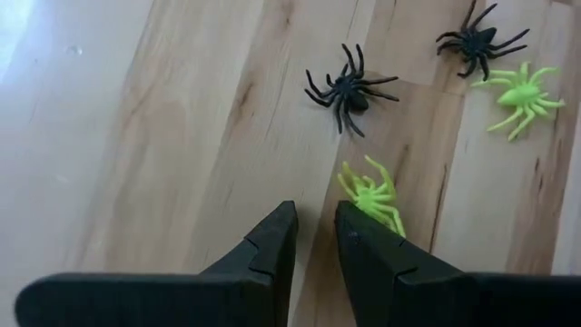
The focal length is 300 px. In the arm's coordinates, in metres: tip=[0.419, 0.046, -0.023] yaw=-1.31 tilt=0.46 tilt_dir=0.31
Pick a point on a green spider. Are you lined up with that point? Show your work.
Green spider: pixel (525, 96)
Where the gripper would land: (319, 217)
Error right in the image ≈ 0.076 m
Error up in the image ≈ 0.044 m
Image right, in the arm's axes = (cos(yaw), sin(yaw)) = (cos(-1.31), sin(-1.31)) = (0.258, -0.966)
Image up, in the arm's axes = (-sin(yaw), cos(yaw)) = (0.966, 0.258)
Move = error right * image right + error up * image up = 0.076 * (0.258, -0.966) + 0.044 * (0.966, 0.258) = (0.062, -0.062) m
Goal = tip + move = (0.419, 0.046) + (0.062, -0.062) = (0.481, -0.016) m
Length of the move = sqrt(0.062^2 + (-0.062)^2) = 0.088 m
Lined up (within 0.02 m)? 0.088 >= 0.02, so no
